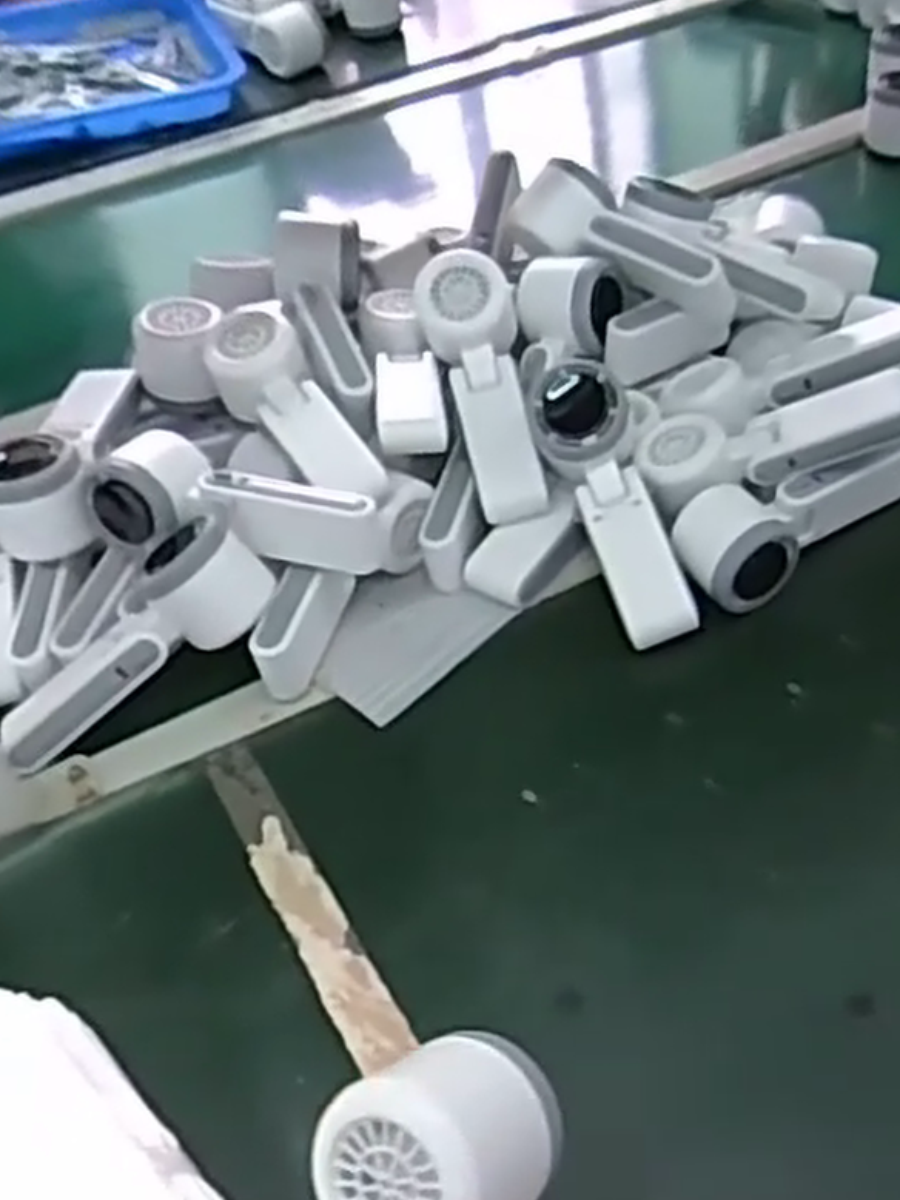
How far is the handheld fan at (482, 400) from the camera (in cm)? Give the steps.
Edges: (447, 250), (536, 515)
True size ≈ 16.7 cm
Size in pixels = √((536 - 447)² + (515 - 250)²) = 280 px
Focal length ≈ 1220 px
Depth = focal length · true size / size in pixels = 1220 · 16.7 / 280 = 72.8 cm
